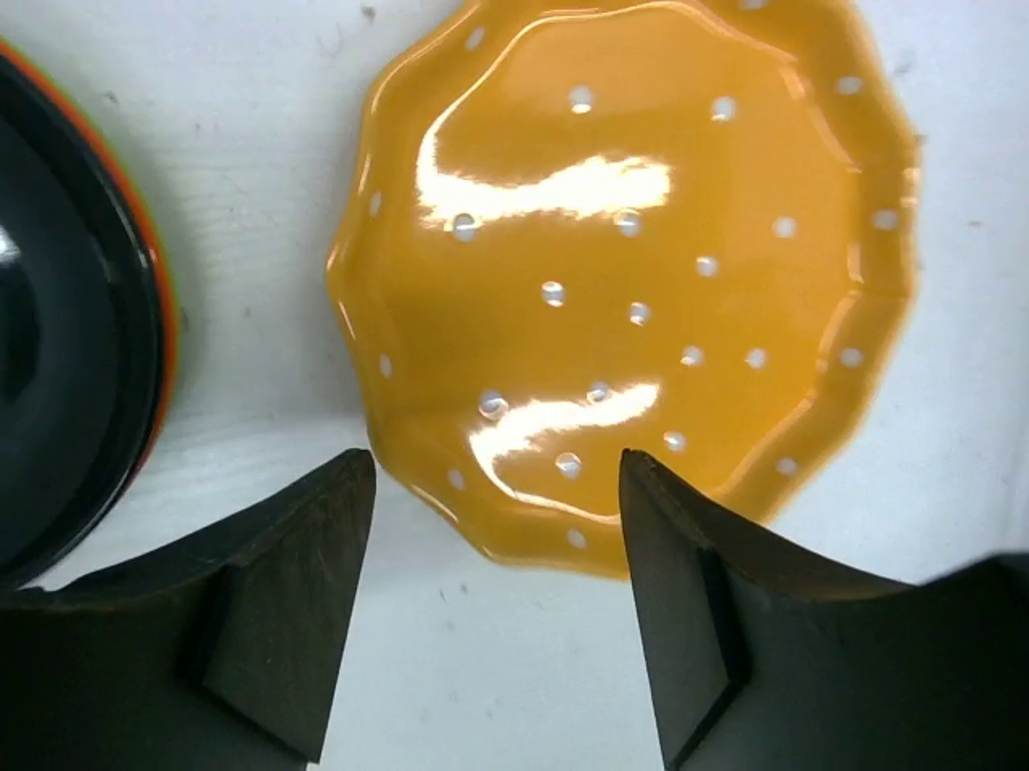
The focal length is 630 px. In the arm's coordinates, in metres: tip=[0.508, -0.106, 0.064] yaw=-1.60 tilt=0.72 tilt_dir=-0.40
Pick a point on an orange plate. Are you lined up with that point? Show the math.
Orange plate: at (627, 225)
Spot straight below the gripper: (453, 414)
Offset right in the image ≈ 0.055 m
Offset up in the image ≈ 0.057 m
Image right, in the arm's axes = (cos(yaw), sin(yaw)) = (cos(-1.60), sin(-1.60)) = (-0.029, -1.000)
Image up, in the arm's axes = (-sin(yaw), cos(yaw)) = (1.000, -0.029)
Move = offset right × image right + offset up × image up = 0.055 × (-0.029, -1.000) + 0.057 × (1.000, -0.029) = (0.055, -0.057) m
New position = tip + move = (0.508, -0.106) + (0.055, -0.057) = (0.563, -0.163) m
Distance to move = √(0.055² + (-0.057)²) = 0.079 m
Lined up (within 0.02 m)? 0.079 ≥ 0.02, so no
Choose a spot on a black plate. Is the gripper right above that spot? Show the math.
Black plate: at (81, 297)
Spot straight below the gripper: (453, 414)
Offset right in the image ≈ -0.089 m
Offset up in the image ≈ 0.040 m
Image right, in the arm's axes = (cos(yaw), sin(yaw)) = (cos(-1.60), sin(-1.60)) = (-0.029, -1.000)
Image up, in the arm's axes = (-sin(yaw), cos(yaw)) = (1.000, -0.029)
Move = offset right × image right + offset up × image up = -0.089 × (-0.029, -1.000) + 0.040 × (1.000, -0.029) = (0.043, 0.088) m
New position = tip + move = (0.508, -0.106) + (0.043, 0.088) = (0.551, -0.018) m
Distance to move = √(0.043² + 0.088²) = 0.098 m
Lined up (within 0.02 m)? 0.098 ≥ 0.02, so no
